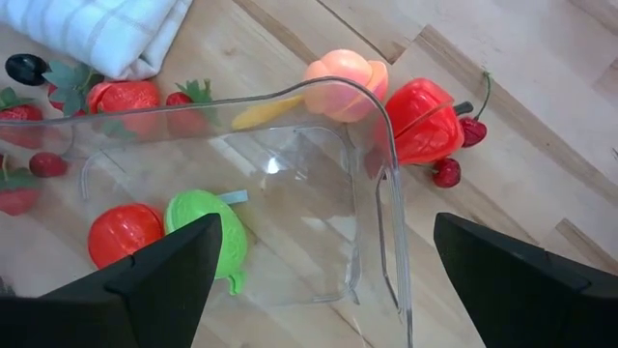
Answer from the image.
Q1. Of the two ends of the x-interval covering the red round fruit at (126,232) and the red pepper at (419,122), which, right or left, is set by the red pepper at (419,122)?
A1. Right

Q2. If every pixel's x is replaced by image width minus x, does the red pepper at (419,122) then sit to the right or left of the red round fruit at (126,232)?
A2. Left

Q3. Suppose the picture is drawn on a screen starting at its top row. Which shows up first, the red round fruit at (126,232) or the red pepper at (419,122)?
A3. The red pepper

